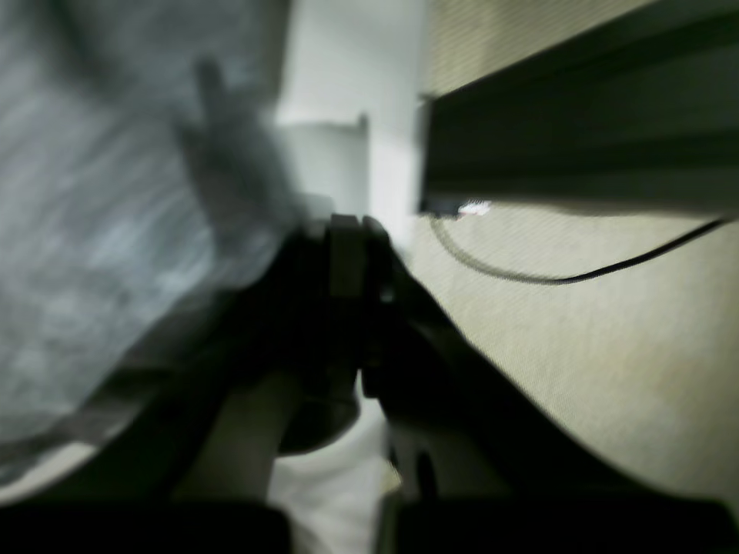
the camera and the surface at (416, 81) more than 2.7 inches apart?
yes
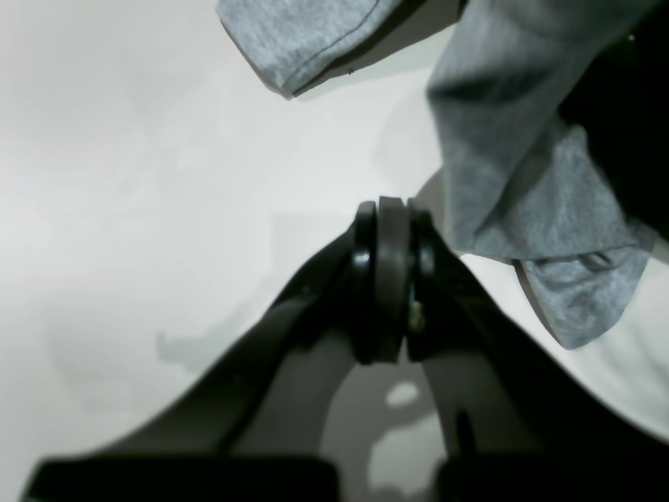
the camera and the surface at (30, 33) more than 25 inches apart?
no
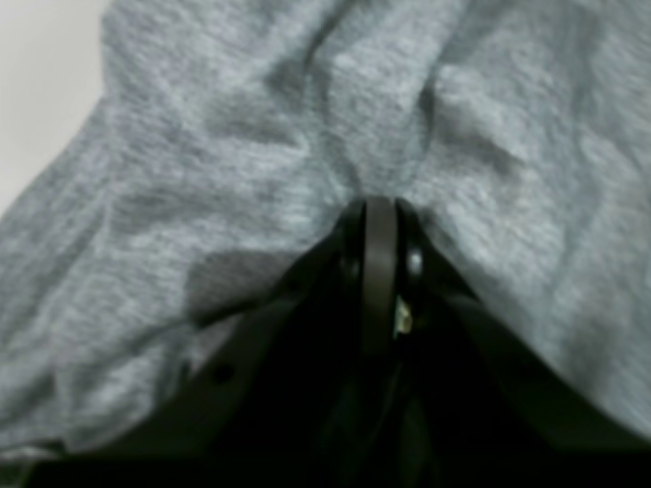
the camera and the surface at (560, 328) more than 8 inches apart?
no
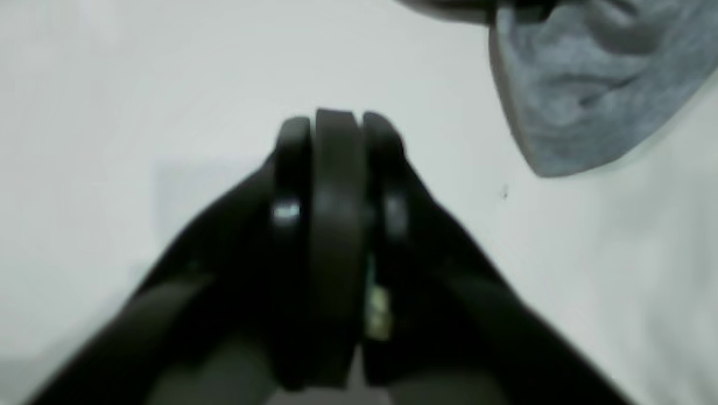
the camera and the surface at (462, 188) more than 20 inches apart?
no
